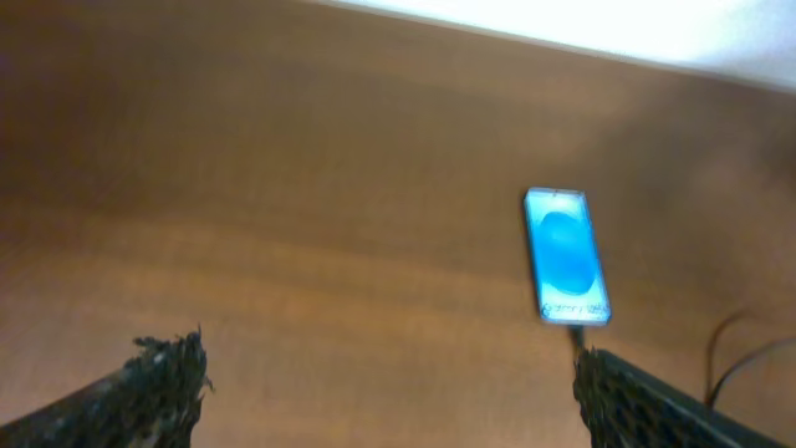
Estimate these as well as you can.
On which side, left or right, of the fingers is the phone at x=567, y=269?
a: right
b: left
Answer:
a
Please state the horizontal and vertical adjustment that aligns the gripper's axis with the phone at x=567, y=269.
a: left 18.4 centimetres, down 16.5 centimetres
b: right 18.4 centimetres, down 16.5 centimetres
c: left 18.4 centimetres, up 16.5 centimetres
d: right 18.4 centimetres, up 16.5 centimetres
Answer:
b
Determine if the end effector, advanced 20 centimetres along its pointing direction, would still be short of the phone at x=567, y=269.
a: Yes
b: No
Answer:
a
